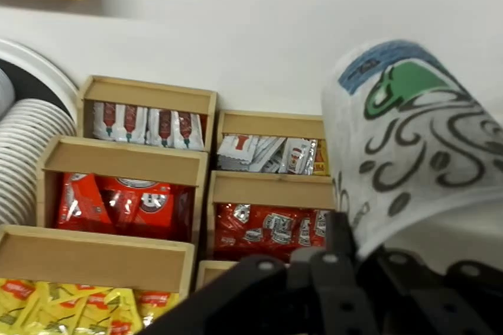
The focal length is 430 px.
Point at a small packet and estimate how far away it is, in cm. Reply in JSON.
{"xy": [187, 123], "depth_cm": 56.5}
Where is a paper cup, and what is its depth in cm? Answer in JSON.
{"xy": [447, 198], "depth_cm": 12.1}
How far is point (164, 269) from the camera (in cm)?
37.0
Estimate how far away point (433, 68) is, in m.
0.173
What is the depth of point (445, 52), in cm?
54.0
